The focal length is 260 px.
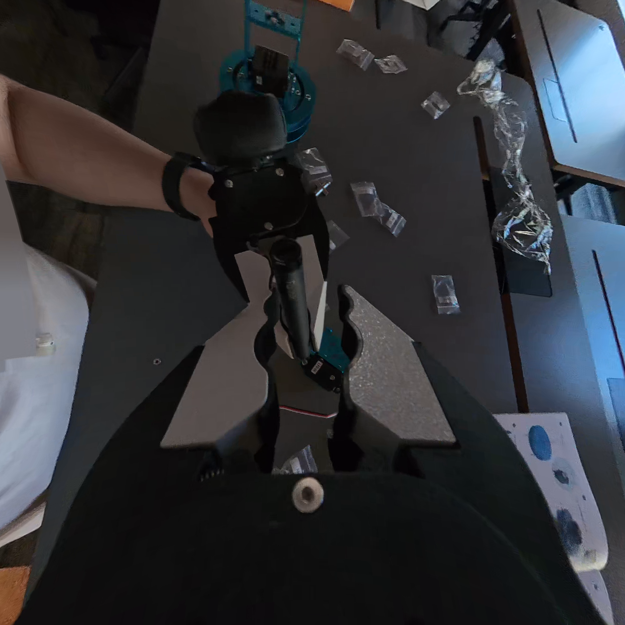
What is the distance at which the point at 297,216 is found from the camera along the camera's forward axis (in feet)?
0.69

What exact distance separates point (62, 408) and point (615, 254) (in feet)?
6.12

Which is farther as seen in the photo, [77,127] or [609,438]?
[609,438]

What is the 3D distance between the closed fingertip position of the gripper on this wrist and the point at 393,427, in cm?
9.9

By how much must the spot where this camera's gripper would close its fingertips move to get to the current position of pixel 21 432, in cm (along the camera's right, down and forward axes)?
(-24.9, 11.6, 7.2)

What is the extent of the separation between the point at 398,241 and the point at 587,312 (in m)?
1.14

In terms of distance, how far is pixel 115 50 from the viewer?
1.52 metres

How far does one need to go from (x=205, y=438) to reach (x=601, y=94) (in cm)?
241.7

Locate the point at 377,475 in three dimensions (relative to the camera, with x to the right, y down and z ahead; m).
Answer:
(0.013, 0.033, 0.053)

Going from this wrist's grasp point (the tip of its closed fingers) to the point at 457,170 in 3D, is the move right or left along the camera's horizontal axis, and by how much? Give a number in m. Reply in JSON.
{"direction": "right", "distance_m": 0.270}

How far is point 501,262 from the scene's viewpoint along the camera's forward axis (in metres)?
0.47

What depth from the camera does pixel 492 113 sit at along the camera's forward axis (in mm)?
544

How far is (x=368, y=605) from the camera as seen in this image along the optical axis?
0.04m

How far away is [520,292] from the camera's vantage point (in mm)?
452

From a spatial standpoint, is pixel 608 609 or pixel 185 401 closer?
pixel 185 401

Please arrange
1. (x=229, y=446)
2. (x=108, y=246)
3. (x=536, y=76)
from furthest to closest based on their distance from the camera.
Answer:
1. (x=536, y=76)
2. (x=108, y=246)
3. (x=229, y=446)

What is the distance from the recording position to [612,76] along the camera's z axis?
149.8 cm

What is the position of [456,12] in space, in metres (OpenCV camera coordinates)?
(1.290, -2.690, 2.349)

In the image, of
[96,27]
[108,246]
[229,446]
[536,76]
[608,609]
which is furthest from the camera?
[96,27]

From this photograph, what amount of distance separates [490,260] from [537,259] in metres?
0.10

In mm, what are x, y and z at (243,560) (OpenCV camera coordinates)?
(-11, 40, 42)

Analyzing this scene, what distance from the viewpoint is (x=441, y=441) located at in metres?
0.06

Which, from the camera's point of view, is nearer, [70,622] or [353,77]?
[70,622]

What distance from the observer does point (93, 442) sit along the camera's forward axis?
0.888 ft

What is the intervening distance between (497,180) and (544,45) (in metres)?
1.71

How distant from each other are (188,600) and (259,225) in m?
0.20

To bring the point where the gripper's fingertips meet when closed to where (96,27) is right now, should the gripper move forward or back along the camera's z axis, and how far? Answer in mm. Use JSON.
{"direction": "forward", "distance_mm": 1369}
